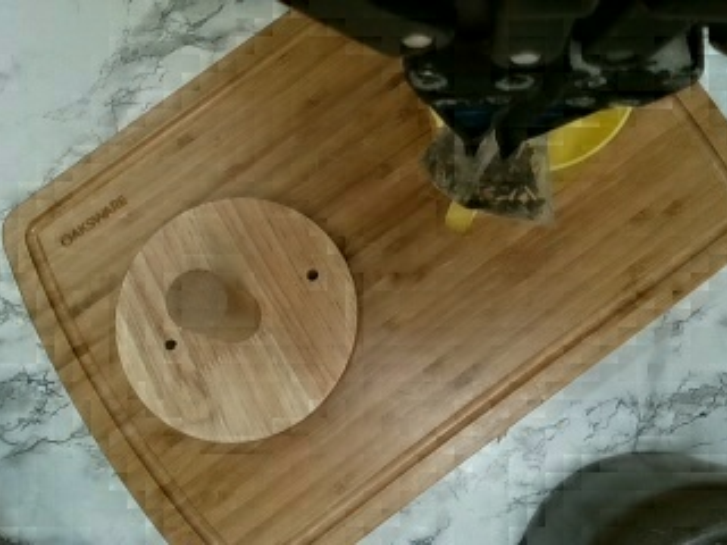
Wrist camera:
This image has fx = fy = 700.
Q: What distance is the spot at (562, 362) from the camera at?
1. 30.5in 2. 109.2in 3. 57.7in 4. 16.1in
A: 4
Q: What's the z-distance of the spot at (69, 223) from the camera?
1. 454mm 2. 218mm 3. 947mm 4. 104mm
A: 1
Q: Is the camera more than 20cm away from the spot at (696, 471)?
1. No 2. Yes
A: 2
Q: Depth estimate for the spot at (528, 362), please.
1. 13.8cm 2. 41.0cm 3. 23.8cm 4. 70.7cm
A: 2
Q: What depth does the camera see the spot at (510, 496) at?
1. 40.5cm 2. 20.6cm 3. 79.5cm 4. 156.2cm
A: 1
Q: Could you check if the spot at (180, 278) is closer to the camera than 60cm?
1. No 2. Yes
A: 2
